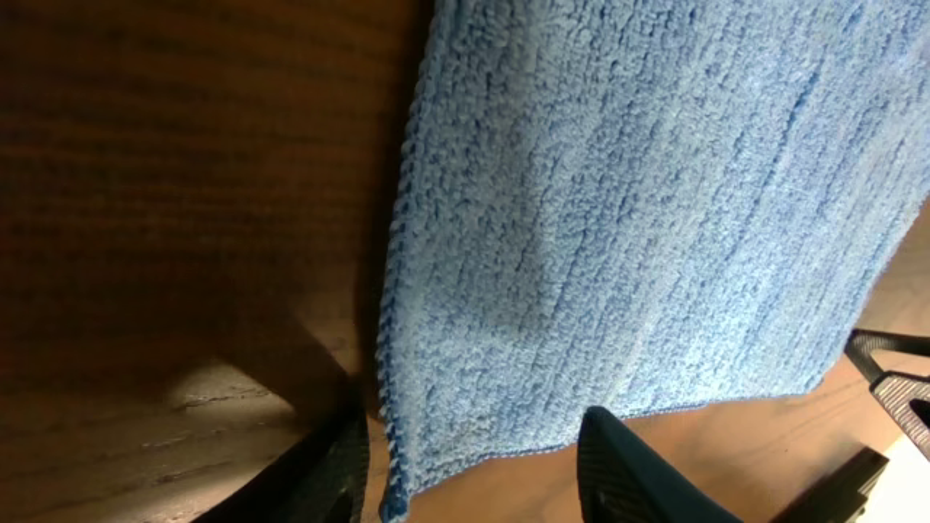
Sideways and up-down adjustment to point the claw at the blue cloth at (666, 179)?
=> 5.0 cm right; 3.9 cm up
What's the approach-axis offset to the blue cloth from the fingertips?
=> 4.3 cm
